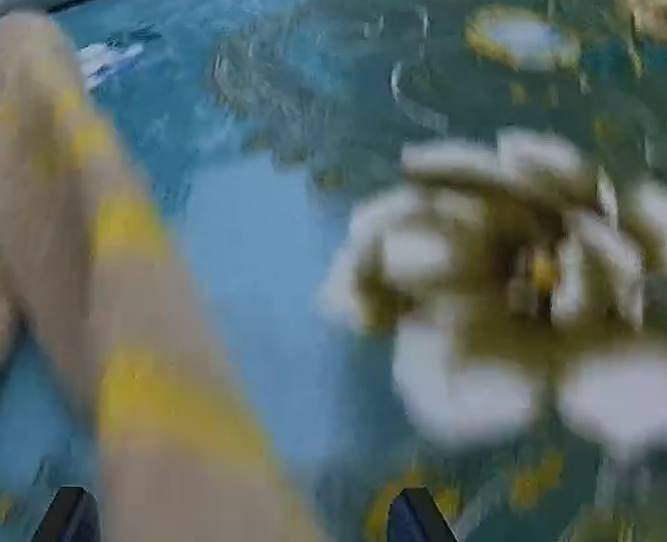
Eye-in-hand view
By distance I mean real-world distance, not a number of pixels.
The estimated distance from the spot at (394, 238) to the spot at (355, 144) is 7.1 cm.
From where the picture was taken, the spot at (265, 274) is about 25.1 cm away.
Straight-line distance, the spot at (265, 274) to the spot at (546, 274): 11.1 cm.
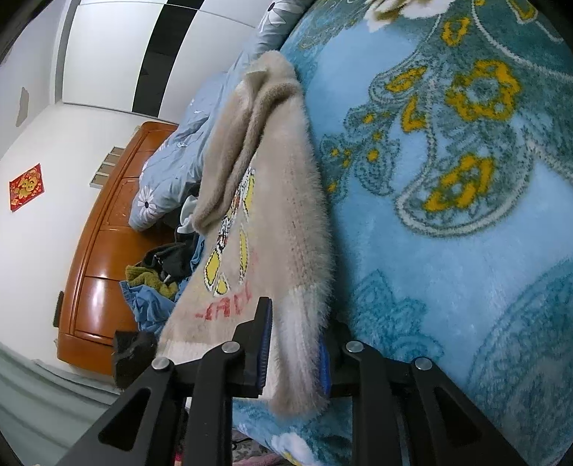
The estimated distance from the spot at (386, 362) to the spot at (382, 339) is 1.6 cm.
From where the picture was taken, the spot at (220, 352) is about 7.3 cm away.
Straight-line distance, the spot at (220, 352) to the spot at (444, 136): 12.4 cm.
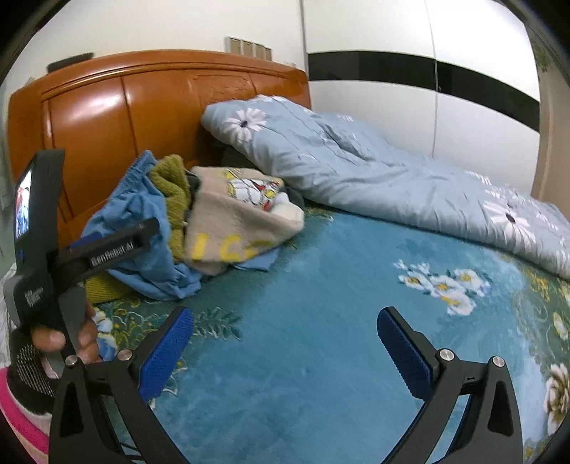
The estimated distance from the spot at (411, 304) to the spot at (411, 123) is 150.9 cm.
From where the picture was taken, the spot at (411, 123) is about 121.6 cm away.
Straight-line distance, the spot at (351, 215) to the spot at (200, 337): 46.7 cm.
